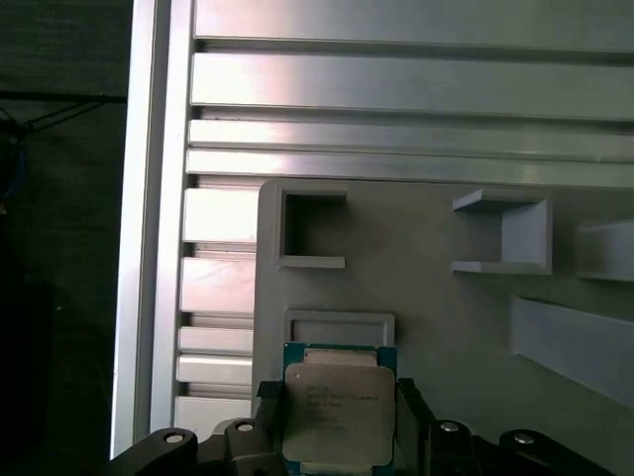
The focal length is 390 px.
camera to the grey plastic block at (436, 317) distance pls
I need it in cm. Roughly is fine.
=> 21
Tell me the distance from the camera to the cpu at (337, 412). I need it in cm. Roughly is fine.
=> 15
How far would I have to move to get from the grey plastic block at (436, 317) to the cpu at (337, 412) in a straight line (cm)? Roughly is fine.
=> 9
